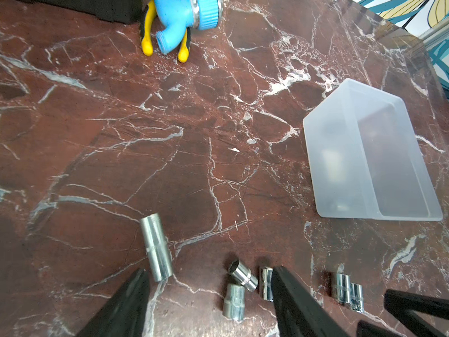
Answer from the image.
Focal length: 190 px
- If a push sent the short socket near [233, 301] sliding toward the shiny chrome cylindrical socket near [158, 254], which direction would it head from the camera's viewpoint, right or left?
- left
- If a vertical line is drawn on the image halfway between the shiny chrome cylindrical socket near [158, 254] and the short socket near [233, 301], is the shiny chrome cylindrical socket near [158, 254] to its left or right?
- left
